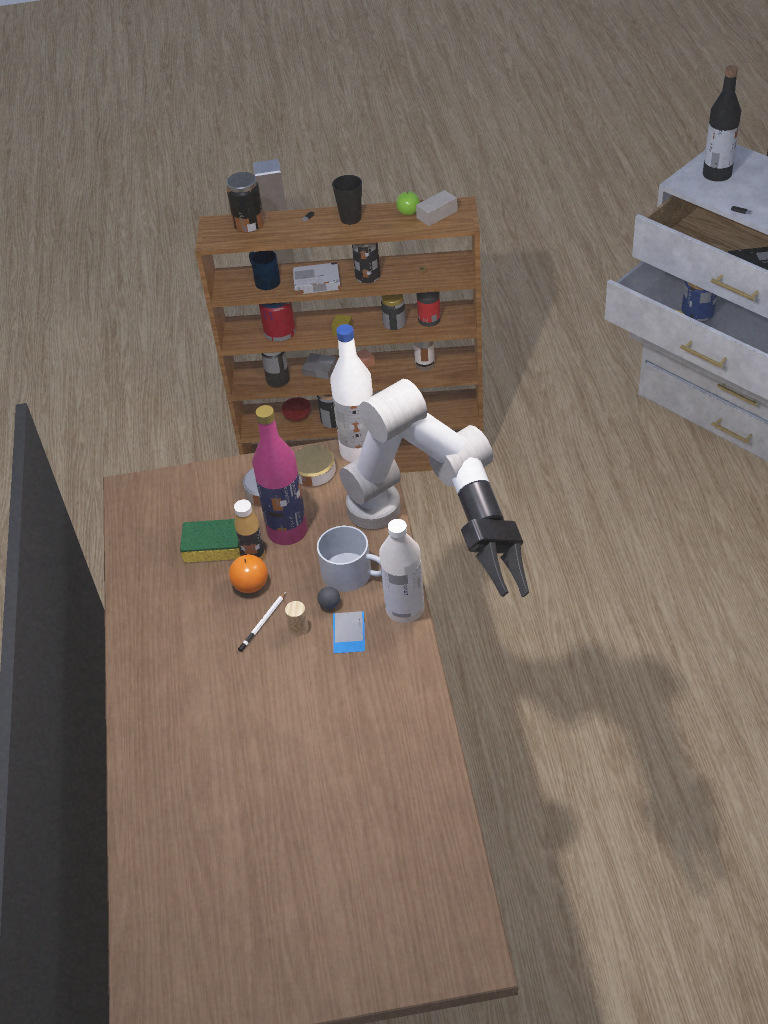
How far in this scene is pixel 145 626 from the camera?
7.363ft

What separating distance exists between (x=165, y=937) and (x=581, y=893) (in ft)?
4.180

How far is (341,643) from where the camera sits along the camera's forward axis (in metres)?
2.188

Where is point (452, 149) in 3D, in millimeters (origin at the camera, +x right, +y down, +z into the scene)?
(264, -1397, 4927)

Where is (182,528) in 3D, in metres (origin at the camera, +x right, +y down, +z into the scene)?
(-0.370, 0.030, 2.347)

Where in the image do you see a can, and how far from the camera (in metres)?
(315, 465), 2.434 metres

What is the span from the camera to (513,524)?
84.24 inches

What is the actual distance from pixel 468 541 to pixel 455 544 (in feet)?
4.849

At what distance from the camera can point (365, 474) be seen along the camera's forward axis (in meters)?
2.264

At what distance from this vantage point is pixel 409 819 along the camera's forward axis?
195.4cm

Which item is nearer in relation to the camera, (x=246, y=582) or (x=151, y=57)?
(x=246, y=582)

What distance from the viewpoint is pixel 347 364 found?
232.1 cm

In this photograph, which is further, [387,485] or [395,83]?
[395,83]

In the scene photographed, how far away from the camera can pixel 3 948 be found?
165.8cm

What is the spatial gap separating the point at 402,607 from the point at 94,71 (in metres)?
4.158

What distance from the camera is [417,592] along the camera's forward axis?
2.165m

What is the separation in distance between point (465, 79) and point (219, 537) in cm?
352.9

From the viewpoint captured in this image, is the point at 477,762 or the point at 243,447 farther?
the point at 243,447
